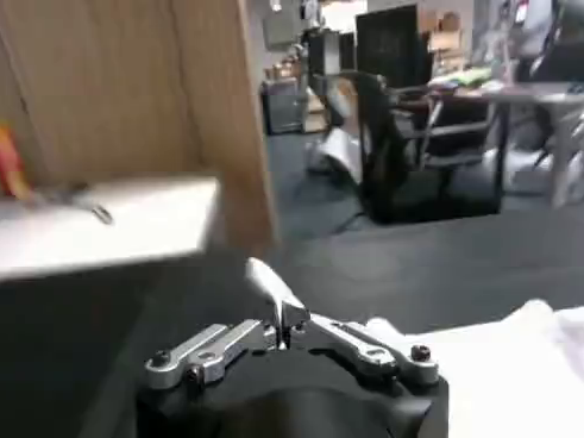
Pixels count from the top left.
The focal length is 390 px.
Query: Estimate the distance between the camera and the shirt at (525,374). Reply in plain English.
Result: 1.1 ft, roughly.
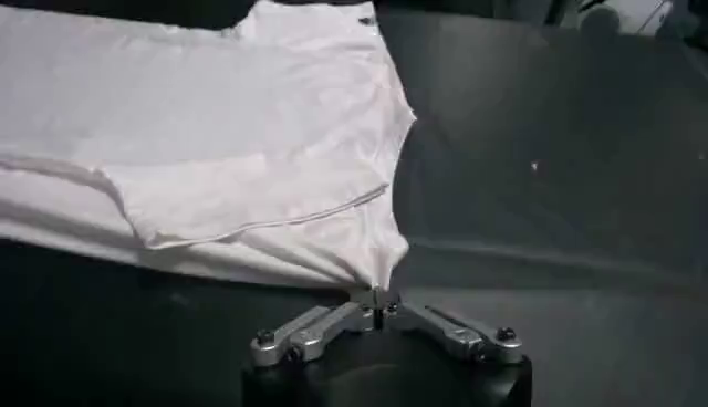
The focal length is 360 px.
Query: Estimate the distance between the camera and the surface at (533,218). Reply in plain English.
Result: 0.9 ft, roughly.
